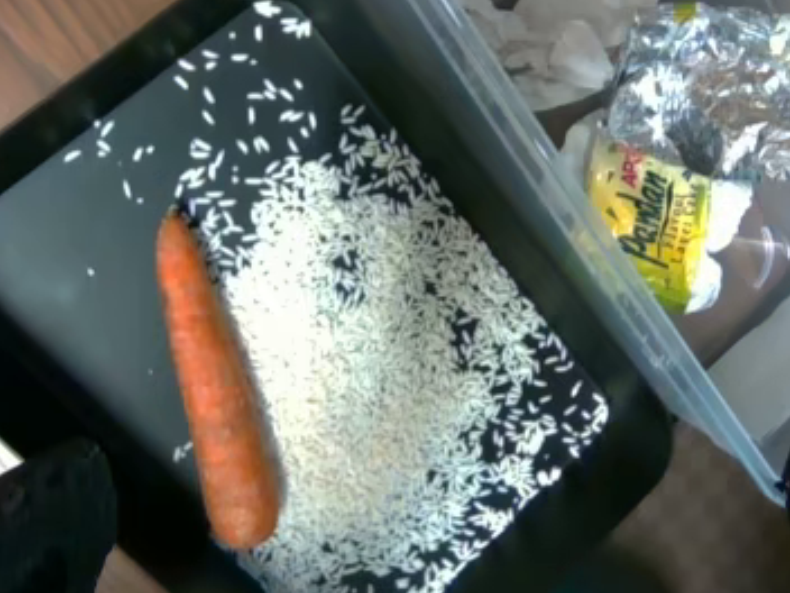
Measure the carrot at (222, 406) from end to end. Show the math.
Actual size ~ 12.7 cm
Endpoints: (181, 217), (253, 544)
Apparent size = sqrt((253 - 181)**2 + (544 - 217)**2) = 335 px
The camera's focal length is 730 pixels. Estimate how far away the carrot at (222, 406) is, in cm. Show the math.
Distance = focal length * actual size / apparent size = 730 * 12.7 / 335 = 27.7 cm
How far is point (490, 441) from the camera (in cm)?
33.1
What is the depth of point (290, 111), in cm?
29.4
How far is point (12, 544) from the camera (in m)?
0.074
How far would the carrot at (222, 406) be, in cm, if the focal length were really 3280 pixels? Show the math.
Distance = focal length * actual size / apparent size = 3280 * 12.7 / 335 = 124.3 cm
